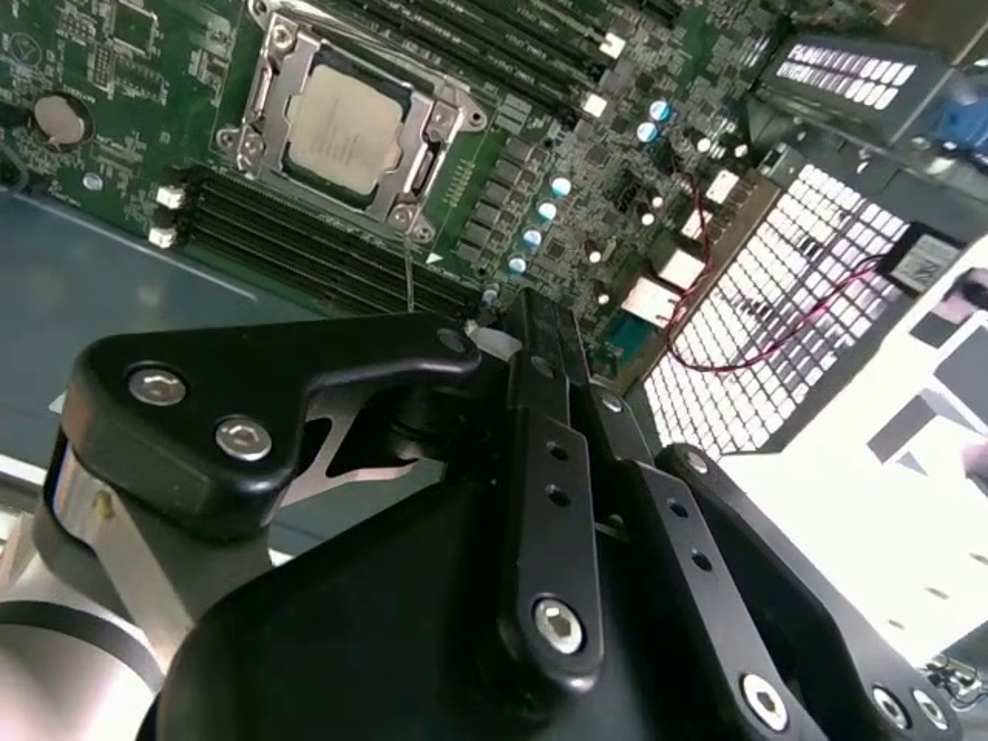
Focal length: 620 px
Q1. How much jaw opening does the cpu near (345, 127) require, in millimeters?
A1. 48 mm or so.

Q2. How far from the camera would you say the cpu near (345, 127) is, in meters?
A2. 0.253 m.

